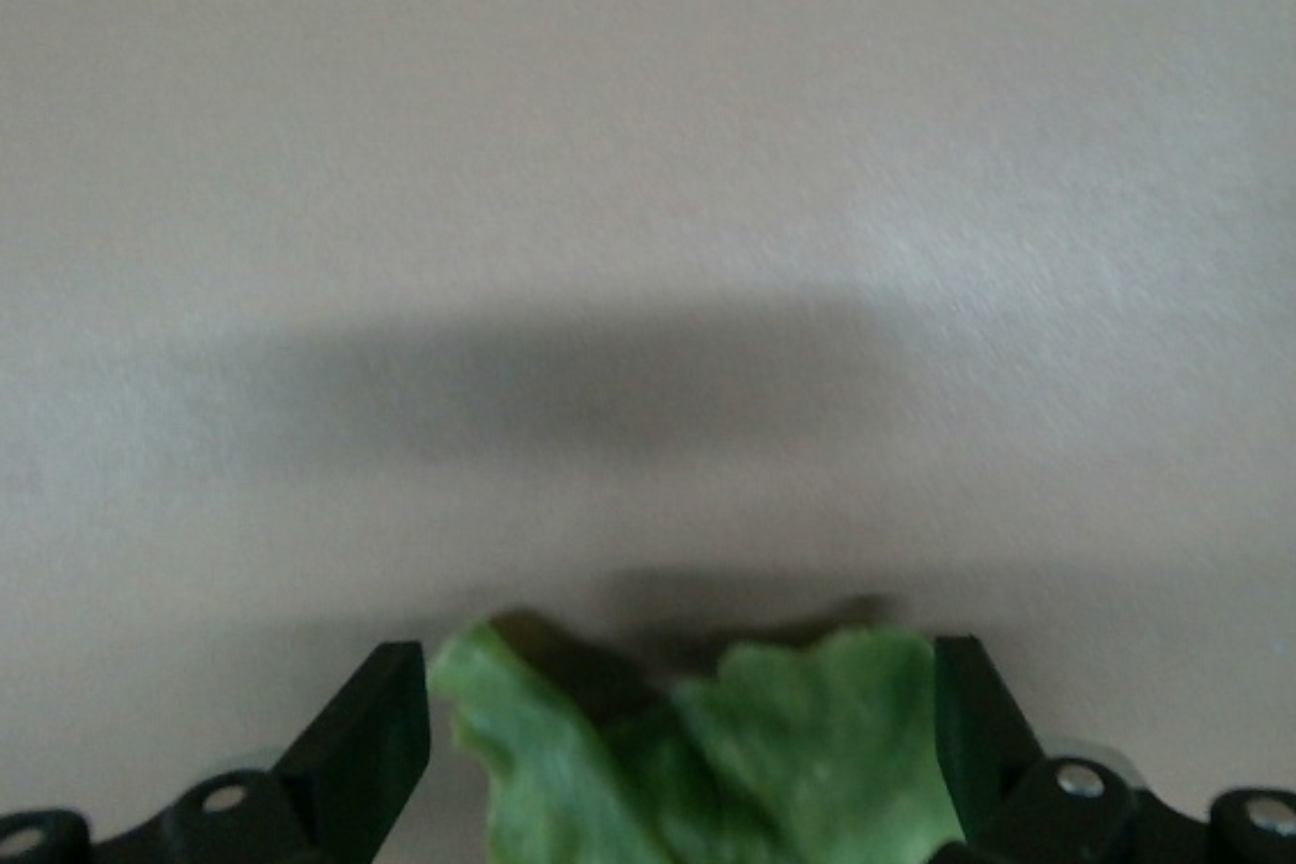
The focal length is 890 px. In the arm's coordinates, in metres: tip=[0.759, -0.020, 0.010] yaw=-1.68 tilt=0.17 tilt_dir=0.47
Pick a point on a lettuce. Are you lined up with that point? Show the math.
Lettuce: at (789, 764)
Where the gripper would land: (691, 634)
Error right in the image ~ 0.019 m
Error up in the image ~ -0.023 m
Image right, in the arm's axes = (cos(yaw), sin(yaw)) = (cos(-1.68), sin(-1.68)) = (-0.109, -0.994)
Image up, in the arm's axes = (-sin(yaw), cos(yaw)) = (0.994, -0.109)
Move = error right * image right + error up * image up = 0.019 * (-0.109, -0.994) + (-0.023) * (0.994, -0.109) = (-0.025, -0.016) m
Target = tip + move = (0.759, -0.020) + (-0.025, -0.016) = (0.734, -0.036) m
Length of the move = sqrt((-0.025)**2 + (-0.016)**2) = 0.030 m
Lined up (within 0.02 m)? 0.030 >= 0.02, so no
